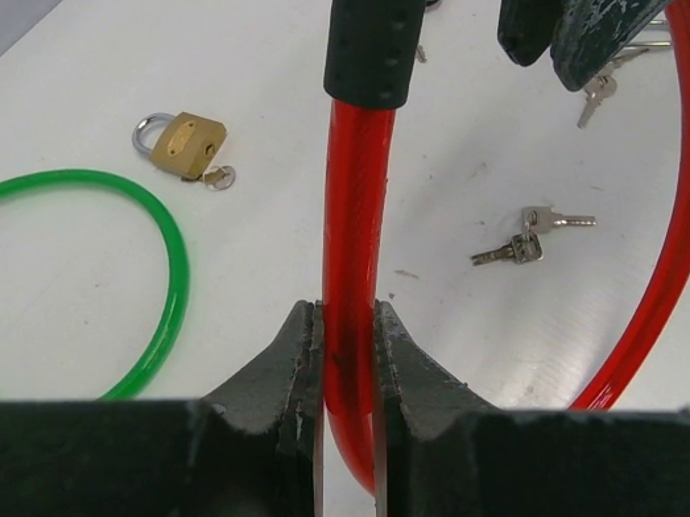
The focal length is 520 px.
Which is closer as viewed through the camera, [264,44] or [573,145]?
[573,145]

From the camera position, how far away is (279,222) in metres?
0.35

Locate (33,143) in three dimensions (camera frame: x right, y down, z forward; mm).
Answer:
(-267, -99, 442)

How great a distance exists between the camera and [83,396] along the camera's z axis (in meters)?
0.33

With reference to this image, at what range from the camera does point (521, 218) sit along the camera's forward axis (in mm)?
317

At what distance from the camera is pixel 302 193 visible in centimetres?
35.9

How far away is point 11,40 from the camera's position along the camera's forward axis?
51.6cm

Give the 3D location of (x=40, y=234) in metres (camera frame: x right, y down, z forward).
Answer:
(-0.234, -0.019, 0.397)

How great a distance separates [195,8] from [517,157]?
325mm

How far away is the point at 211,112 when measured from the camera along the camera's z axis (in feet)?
1.34

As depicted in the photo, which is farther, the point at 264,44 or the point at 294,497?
the point at 264,44

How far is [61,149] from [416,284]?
0.32m

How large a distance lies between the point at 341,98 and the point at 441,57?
316mm

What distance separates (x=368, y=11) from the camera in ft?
0.29

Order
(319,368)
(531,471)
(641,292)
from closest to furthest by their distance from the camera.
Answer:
1. (531,471)
2. (319,368)
3. (641,292)

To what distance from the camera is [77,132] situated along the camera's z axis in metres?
0.43

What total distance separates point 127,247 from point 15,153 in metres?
0.16

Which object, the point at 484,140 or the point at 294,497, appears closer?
the point at 294,497

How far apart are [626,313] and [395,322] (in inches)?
8.40

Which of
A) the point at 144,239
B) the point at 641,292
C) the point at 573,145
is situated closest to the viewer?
the point at 641,292

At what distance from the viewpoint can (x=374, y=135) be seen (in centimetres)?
10.1

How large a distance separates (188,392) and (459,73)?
286mm

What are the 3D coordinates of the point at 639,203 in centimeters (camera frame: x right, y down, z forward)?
(17.6, -3.3, 30.3)
